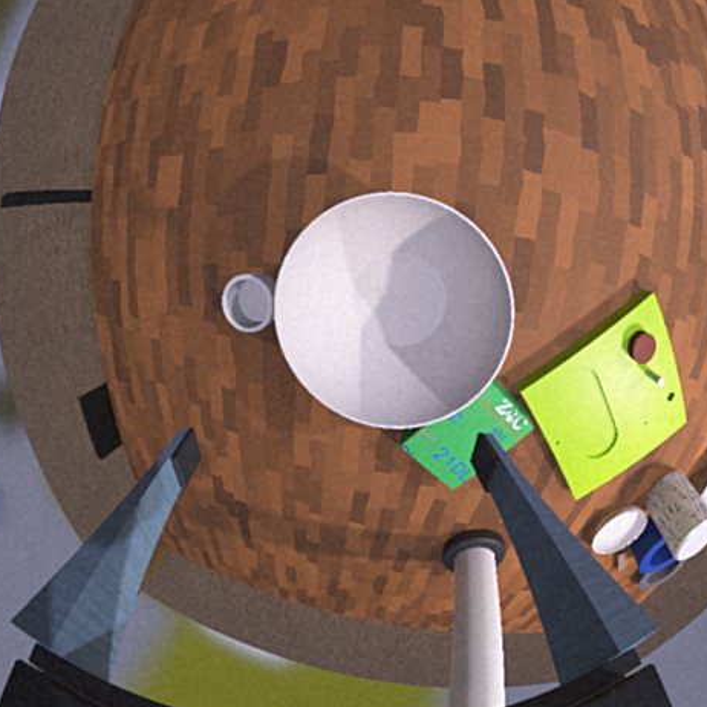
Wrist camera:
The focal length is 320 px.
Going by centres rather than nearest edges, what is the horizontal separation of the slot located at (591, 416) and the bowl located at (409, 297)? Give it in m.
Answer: 0.23m
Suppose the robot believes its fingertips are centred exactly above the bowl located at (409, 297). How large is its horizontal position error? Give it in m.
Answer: 0.02m
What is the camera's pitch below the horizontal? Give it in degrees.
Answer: 68°
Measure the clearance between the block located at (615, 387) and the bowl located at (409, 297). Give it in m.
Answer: 0.08m
